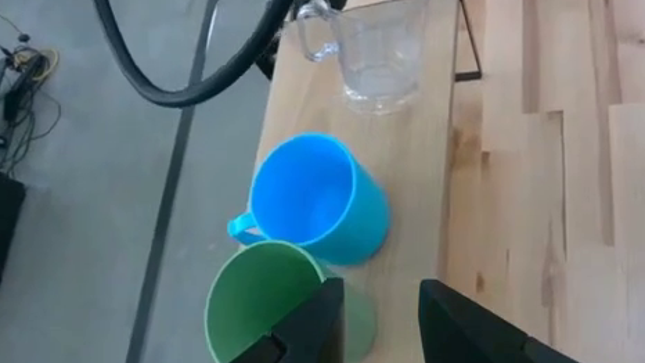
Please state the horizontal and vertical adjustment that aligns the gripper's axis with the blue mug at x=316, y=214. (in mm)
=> left by 34 mm, down by 78 mm
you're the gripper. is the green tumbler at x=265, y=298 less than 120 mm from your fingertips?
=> no
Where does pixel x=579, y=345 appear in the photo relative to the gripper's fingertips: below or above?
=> below
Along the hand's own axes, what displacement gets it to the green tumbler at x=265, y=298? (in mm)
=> left by 66 mm, down by 107 mm, forward by 186 mm
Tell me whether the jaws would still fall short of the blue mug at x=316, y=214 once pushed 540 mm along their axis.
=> no
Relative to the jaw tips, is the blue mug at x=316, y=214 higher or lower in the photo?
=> higher
